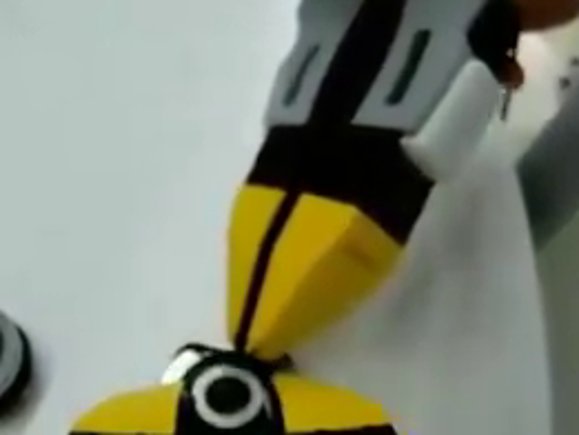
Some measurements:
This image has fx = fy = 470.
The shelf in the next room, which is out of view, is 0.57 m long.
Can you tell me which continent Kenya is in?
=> Kenya is in Africa.
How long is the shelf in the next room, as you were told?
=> 0.57 m
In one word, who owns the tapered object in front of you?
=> Unknown; I can't tell from a photo.
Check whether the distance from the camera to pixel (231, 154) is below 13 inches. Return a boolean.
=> true
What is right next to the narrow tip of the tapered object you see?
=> A black part with a pale ring
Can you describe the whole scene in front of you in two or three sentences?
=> A yellow, black and grey object with a tapered end points down toward a yellow and black part marked with a pale ring. They are against a plain, pale surface. Part of a dark round object shows at the left edge, and the background at the right is blurry.
